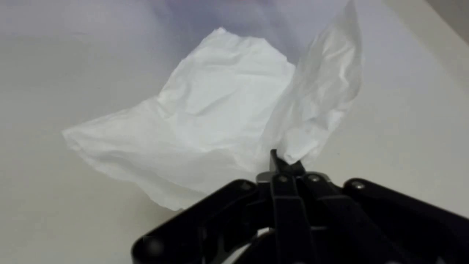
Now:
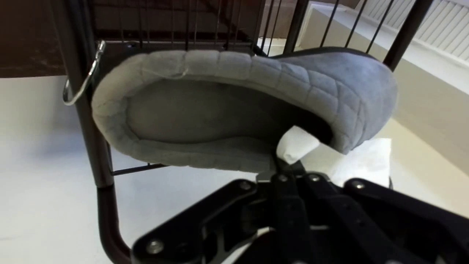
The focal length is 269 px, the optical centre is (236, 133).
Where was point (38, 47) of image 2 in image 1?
out of view
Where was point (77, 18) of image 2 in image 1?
out of view
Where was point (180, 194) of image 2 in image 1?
[210, 17]
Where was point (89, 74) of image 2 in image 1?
out of view
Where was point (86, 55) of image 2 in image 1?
out of view
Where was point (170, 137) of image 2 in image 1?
out of view
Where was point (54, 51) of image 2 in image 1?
out of view
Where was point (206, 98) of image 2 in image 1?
out of view
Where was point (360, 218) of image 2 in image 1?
on the gripper
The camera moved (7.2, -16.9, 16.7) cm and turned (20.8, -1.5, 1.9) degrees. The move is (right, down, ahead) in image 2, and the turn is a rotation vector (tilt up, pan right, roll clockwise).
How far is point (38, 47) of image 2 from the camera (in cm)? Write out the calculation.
Same point in image 1: out of view, so can't triangulate
Depth by eye ≈ 41.5 cm
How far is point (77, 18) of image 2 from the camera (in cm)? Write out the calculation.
Same point in image 1: out of view, so can't triangulate
Depth by eye ≈ 14.4 cm
